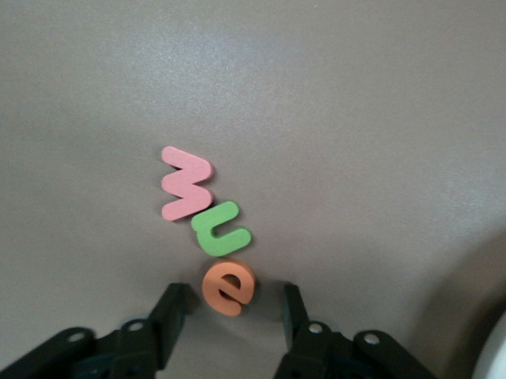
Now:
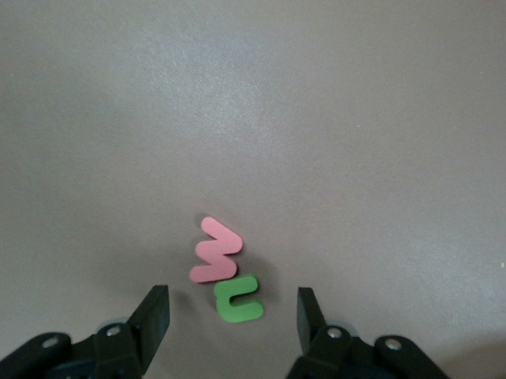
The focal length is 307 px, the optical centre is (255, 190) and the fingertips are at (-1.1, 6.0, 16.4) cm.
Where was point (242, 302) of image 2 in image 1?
[225, 231]
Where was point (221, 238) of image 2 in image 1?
[187, 166]
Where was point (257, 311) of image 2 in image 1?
[244, 238]
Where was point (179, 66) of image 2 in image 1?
out of view
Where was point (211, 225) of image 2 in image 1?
[172, 154]
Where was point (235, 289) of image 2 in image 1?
[214, 219]
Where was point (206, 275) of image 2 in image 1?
[180, 210]
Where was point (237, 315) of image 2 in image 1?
[223, 246]
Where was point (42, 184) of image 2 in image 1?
out of view
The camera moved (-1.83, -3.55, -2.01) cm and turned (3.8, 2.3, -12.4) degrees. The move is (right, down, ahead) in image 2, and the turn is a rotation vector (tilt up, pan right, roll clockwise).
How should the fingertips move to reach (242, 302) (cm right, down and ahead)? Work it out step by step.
In image 1: (225, 231)
Lens distortion: small
Corrected for the turn = (225, 231) rotated by (-3.8, -2.3, 12.4) degrees = (202, 243)
Shift in y = 243 - 302 = -59 px
Pixels from centre = 243 - 190 = 53 px
Depth = (focal length * move down - pixels from centre * move ahead) / shift = (307 * (-3.55) - 53 * (-2.01)) / (-59) = (-1089.85 - (-106.53)) / (-59) = -983.32 / (-59) = 16.7 cm
Right of the camera = (x - centre x) * depth / focal length = (242 - 255) * 16.7 / 307 = -0.7 cm
Down from the camera = (y - centre y) * depth / focal length = (302 - 190) * 16.7 / 307 = 6.1 cm
From the fingertips = (right, down, depth) - fingertips = (-0.7, 6.1, 16.7) - (-1.1, 6.0, 16.4) = (0.4, 0.1, 0.3) cm
If I closed now, would that point be between the fingertips? yes
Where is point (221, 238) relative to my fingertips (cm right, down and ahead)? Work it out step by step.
In image 1: (187, 166)
Lens distortion: small
Corrected for the turn = (187, 166) rotated by (-3.8, -2.3, 12.4) degrees = (179, 171)
Shift in y = 171 - 238 = -67 px
Pixels from centre = 171 - 190 = -19 px
Depth = (focal length * move down - pixels from centre * move ahead) / shift = (307 * (-3.55) - (-19) * (-2.01)) / (-67) = (-1089.85 - 38.19) / (-67) = -1128.04 / (-67) = 16.8 cm
Right of the camera = (x - centre x) * depth / focal length = (221 - 255) * 16.8 / 307 = -1.9 cm
Down from the camera = (y - centre y) * depth / focal length = (238 - 190) * 16.8 / 307 = 2.6 cm
From the fingertips = (right, down, depth) - fingertips = (-1.9, 2.6, 16.8) - (-1.1, 6.0, 16.4) = (-0.8, -3.4, 0.4) cm
If I closed now, would that point be between the fingertips? no
